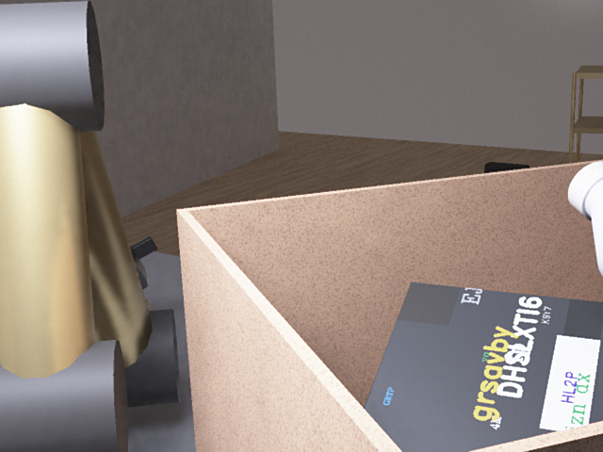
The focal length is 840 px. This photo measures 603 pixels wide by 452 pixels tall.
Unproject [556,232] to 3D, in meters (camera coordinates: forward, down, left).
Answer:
(0.567, 0.004, -0.171)

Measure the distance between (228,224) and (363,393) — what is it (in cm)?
14.9

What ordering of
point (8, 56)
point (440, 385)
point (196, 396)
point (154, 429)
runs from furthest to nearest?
point (154, 429)
point (196, 396)
point (8, 56)
point (440, 385)

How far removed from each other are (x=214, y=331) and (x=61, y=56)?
0.566 feet

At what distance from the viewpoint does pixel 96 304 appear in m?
0.586

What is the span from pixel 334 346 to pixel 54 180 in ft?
0.652

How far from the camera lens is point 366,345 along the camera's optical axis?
54.0 cm

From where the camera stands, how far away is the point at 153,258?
1.134 m

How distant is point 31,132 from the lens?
1.521 ft

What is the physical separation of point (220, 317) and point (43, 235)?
0.416 feet

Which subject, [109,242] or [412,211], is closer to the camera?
[412,211]

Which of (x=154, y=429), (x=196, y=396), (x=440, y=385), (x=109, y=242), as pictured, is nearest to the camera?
(x=440, y=385)

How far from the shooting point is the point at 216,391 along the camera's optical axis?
1.428 feet

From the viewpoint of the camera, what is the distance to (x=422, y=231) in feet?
1.750

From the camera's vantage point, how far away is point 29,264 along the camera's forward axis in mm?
463

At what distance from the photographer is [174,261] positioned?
1118 mm

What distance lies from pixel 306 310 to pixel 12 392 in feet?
0.577

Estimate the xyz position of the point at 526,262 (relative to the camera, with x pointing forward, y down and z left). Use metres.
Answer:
(0.565, 0.024, -0.151)

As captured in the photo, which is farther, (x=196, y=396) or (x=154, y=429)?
(x=154, y=429)

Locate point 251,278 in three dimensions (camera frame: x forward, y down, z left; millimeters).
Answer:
(503, 31, 30)

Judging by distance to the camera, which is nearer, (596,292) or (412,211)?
(412,211)

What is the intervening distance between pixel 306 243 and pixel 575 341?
0.168 m

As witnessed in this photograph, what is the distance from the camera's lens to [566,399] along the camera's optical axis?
39.0 cm
